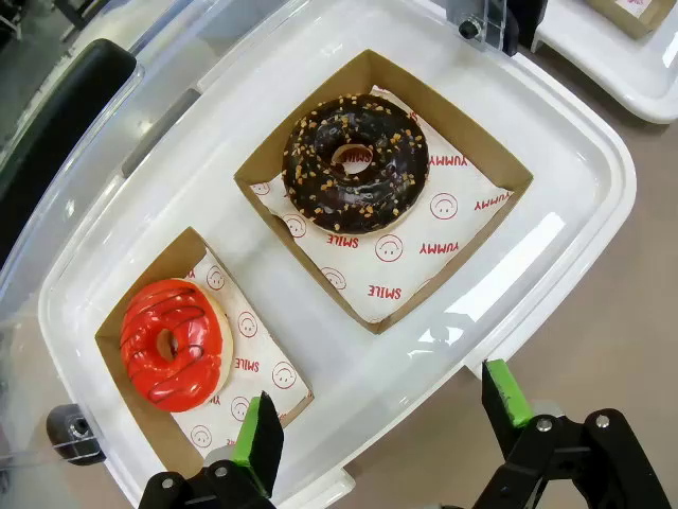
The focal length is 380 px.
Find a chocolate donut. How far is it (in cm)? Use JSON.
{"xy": [361, 202], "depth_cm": 21.8}
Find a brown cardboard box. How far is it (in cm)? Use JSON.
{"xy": [368, 69], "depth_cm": 24.1}
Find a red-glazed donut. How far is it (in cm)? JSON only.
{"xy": [180, 384], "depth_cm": 23.5}
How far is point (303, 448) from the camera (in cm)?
24.1
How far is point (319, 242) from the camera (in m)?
0.238
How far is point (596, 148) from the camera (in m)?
0.202
